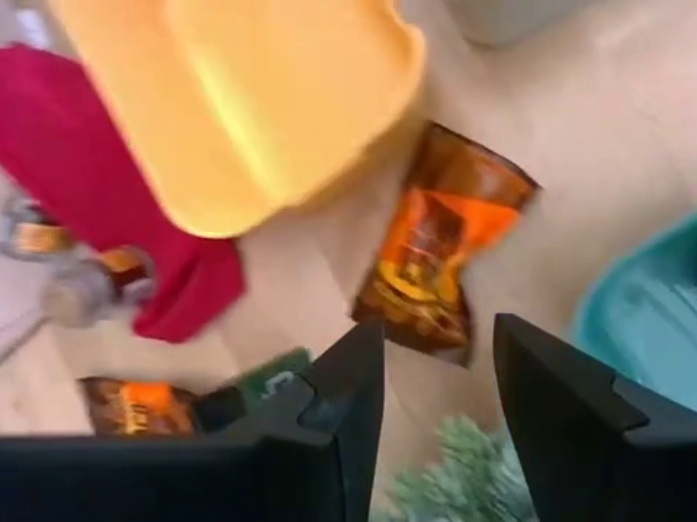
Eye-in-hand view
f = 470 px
depth reading for point <413, 303>:
261 mm
depth gap point <263, 144> vs point <477, 251>:
62 mm
distance from camera to point <100, 429>:
364 mm
point <522, 76> observed depth:
242 mm
